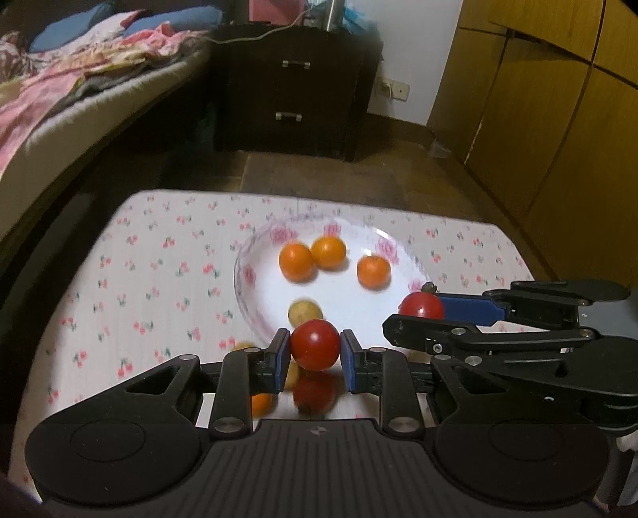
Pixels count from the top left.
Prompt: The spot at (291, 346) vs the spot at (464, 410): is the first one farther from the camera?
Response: Yes

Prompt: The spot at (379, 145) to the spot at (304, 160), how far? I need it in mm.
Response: 940

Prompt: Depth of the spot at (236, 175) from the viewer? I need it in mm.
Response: 893

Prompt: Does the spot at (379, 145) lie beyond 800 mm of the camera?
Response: Yes

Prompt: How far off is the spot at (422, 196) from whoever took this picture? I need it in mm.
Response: 1035

